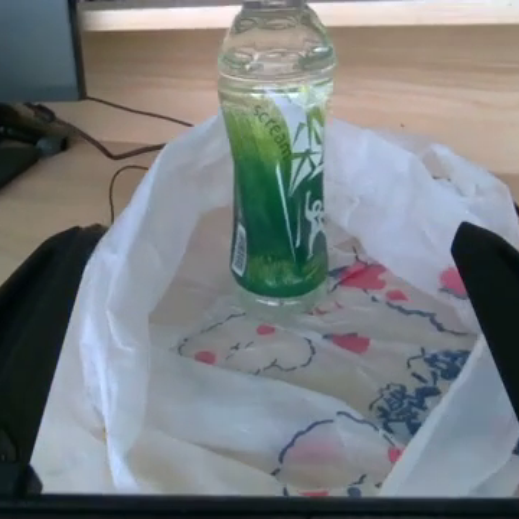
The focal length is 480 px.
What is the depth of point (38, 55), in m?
0.45
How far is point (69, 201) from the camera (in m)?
0.51
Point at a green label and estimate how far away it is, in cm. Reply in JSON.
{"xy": [278, 159], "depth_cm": 26.3}
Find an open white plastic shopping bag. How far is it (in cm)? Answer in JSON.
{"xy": [385, 389], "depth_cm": 26.8}
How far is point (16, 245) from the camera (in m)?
0.44
